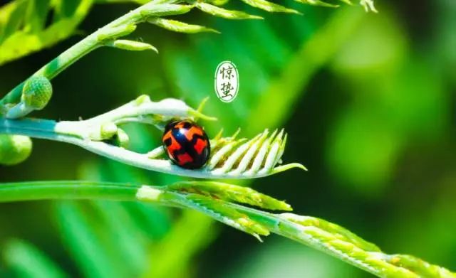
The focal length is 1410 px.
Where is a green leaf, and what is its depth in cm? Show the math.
Position in the image: (231, 194)
Edges: (168, 185), (291, 207)
Apparent size = sqrt((291 - 168)^2 + (207 - 185)^2) = 125 px
Real size ≈ 1.3 cm
Depth = focal length * real size / apparent size = 1410 * 1.3 / 125 = 14.7 cm
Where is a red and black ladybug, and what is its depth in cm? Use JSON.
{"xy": [186, 143], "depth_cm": 15.8}
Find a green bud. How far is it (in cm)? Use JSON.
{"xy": [179, 25], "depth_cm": 14.2}
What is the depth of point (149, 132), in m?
0.214
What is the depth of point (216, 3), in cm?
15.0
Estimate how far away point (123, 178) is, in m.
0.218
